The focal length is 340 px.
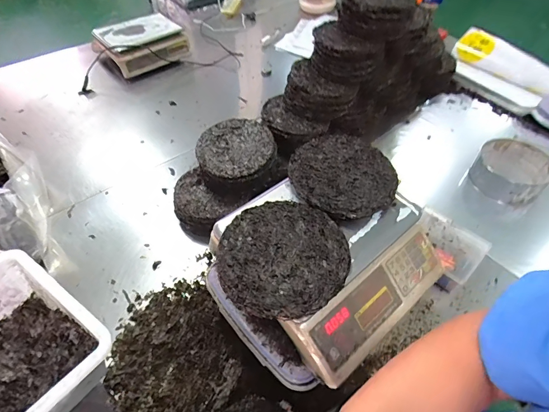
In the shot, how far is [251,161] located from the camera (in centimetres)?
87.2

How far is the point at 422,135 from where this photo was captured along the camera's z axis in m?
1.322

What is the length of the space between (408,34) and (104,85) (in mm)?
1177

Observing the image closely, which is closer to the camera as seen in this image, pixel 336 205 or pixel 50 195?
pixel 336 205

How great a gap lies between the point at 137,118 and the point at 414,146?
1095 millimetres

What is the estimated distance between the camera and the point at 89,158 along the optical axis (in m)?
1.160

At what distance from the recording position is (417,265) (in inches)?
25.20

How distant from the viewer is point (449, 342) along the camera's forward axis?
309mm

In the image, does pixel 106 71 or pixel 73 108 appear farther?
pixel 106 71

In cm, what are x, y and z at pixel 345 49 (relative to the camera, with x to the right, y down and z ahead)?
(18.9, -42.0, 91.0)

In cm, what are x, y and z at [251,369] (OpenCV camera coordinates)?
(-4.8, 33.9, 70.2)

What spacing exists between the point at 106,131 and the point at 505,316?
1347 millimetres

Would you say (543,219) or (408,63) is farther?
(543,219)

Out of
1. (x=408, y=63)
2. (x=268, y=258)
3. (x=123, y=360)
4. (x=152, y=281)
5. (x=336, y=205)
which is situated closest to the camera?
(x=268, y=258)

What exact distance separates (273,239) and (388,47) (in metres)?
0.791

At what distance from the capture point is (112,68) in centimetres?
145.3

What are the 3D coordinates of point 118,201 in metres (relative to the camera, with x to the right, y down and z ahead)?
(-0.468, -0.012, 1.019)

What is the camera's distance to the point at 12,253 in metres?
0.568

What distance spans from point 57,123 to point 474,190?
148.2 cm

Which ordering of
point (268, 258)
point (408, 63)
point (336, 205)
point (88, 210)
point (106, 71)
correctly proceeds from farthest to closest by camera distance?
point (106, 71), point (408, 63), point (88, 210), point (336, 205), point (268, 258)

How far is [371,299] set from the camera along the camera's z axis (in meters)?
0.584

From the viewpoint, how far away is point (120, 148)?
1191mm

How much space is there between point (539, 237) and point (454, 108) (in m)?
0.614
